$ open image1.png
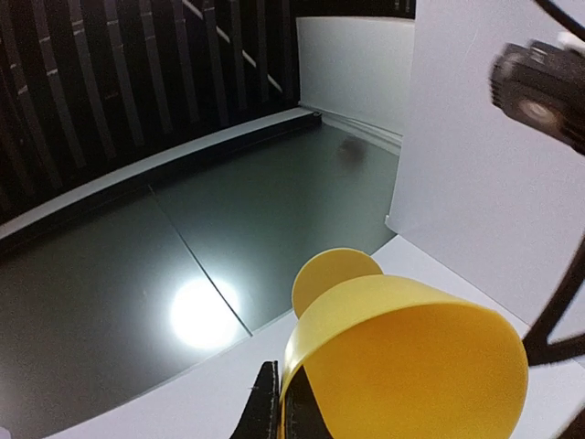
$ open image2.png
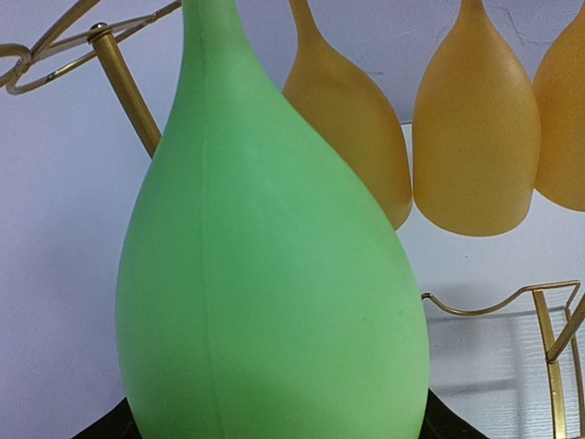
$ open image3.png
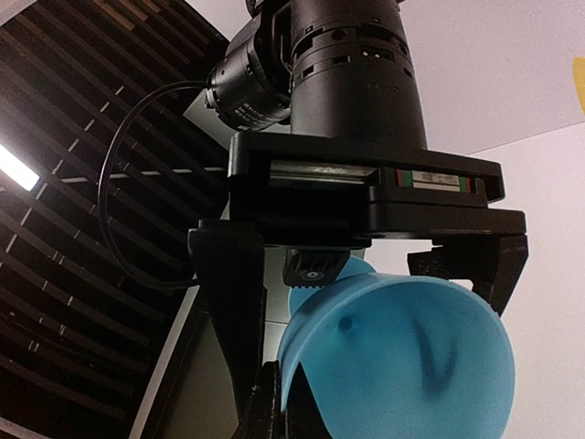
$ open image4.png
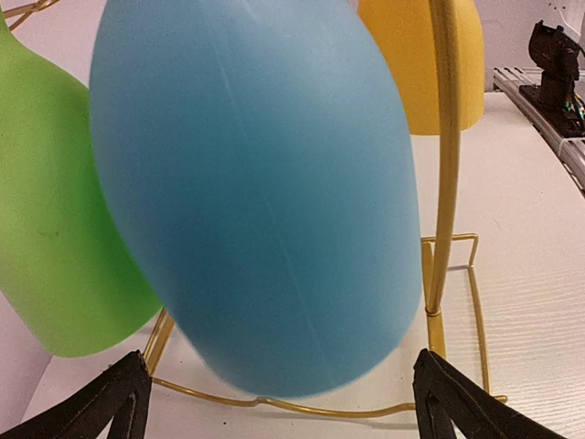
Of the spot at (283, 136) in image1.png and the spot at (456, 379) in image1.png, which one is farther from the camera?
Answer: the spot at (283, 136) in image1.png
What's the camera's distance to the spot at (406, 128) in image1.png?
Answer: approximately 69.6 cm
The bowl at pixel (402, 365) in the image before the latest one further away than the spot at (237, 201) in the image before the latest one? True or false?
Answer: true
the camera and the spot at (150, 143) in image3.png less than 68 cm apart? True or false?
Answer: false
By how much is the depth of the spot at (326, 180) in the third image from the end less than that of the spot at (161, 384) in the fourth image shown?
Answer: 20.7 cm
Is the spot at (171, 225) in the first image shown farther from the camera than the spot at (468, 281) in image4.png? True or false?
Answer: true
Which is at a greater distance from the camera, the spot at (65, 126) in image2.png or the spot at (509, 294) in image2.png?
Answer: the spot at (65, 126) in image2.png
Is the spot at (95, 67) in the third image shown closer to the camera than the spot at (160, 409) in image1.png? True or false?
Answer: false
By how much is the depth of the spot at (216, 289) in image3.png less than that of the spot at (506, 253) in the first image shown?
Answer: 49.7 cm
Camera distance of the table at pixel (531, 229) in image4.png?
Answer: approximately 27.5 cm
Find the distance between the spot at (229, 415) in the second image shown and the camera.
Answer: approximately 4.9 cm
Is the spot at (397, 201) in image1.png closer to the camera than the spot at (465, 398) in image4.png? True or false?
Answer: false
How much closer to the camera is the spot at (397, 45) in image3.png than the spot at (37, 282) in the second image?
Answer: 16.5 cm
